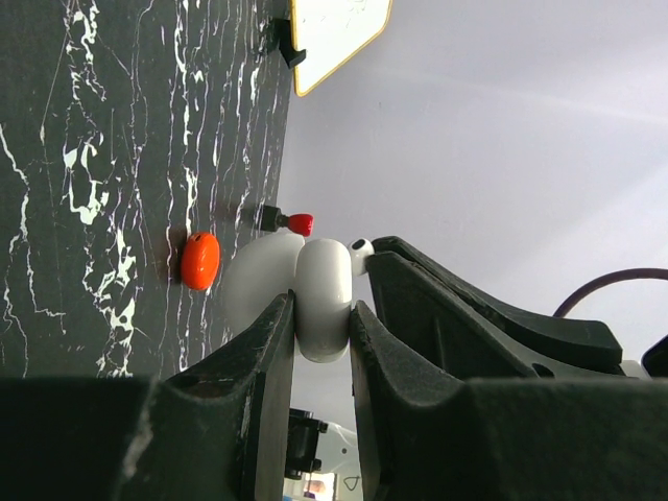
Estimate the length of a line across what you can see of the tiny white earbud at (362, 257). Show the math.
Real span: about 1.4 cm
Endpoints: (359, 239), (365, 273)
Span in pixels = sqrt((365 - 359)^2 + (273 - 239)^2) = 35 px
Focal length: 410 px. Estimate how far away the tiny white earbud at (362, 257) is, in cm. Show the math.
Depth = focal length * real span / span in pixels = 410 * 1.4 / 35 = 16.4 cm
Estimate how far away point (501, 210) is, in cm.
73.5
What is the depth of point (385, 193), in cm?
75.0
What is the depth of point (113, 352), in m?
0.248
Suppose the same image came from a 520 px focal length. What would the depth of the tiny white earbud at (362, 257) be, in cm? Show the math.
Depth = focal length * real span / span in pixels = 520 * 1.4 / 35 = 20.8 cm
